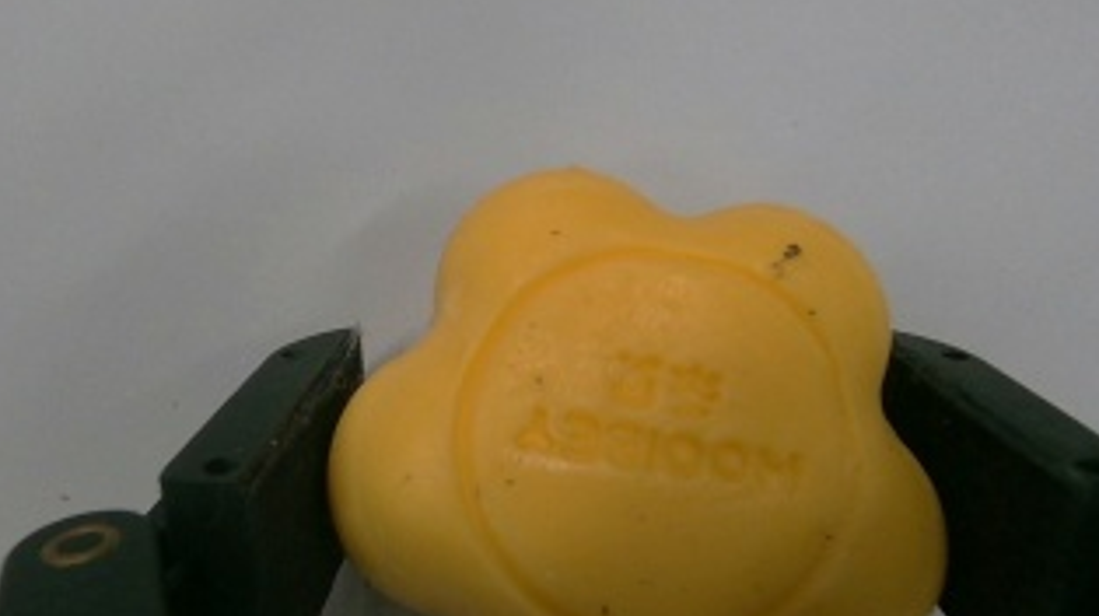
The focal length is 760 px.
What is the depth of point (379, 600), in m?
0.10
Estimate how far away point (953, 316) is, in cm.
11.5
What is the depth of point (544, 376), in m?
0.07
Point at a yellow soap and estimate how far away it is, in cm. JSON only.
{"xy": [631, 491], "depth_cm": 6.3}
